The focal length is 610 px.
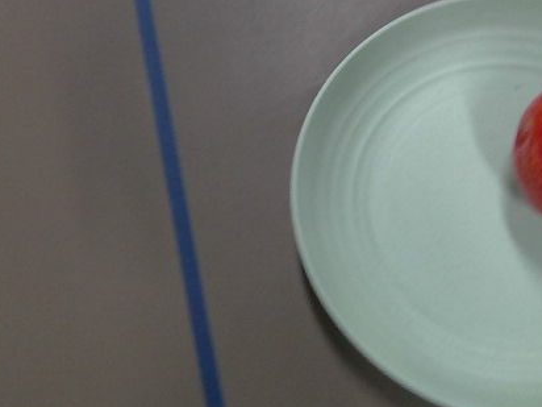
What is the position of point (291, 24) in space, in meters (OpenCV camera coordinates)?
(0.012, -0.109, 0.369)

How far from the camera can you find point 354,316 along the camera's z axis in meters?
0.304

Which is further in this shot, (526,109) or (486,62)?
(486,62)

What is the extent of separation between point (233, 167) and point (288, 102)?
5.1 centimetres

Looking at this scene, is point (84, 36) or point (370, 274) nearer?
point (370, 274)

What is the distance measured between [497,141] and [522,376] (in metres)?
0.125

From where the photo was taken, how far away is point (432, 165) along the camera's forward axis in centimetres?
33.4

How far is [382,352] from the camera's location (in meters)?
0.297

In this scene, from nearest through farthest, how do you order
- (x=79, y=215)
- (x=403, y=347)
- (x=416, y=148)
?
(x=403, y=347) < (x=416, y=148) < (x=79, y=215)

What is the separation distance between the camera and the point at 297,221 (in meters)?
0.318

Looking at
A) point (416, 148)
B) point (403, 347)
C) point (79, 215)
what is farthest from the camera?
point (79, 215)

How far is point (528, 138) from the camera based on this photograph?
0.983 ft

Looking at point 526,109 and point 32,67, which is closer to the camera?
point 526,109

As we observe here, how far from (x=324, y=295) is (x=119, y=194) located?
0.459 feet

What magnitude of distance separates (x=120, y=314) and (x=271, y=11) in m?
0.201

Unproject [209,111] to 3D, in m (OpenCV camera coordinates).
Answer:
(-0.036, -0.055, 0.364)

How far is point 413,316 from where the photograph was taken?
31.3 centimetres

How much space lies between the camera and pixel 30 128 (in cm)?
37.8

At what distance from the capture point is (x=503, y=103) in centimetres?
33.7

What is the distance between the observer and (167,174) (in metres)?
0.360

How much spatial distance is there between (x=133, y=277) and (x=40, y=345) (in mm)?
66

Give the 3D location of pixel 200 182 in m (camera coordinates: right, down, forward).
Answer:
(-0.041, -0.012, 0.356)

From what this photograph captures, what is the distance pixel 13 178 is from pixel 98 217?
0.061 metres
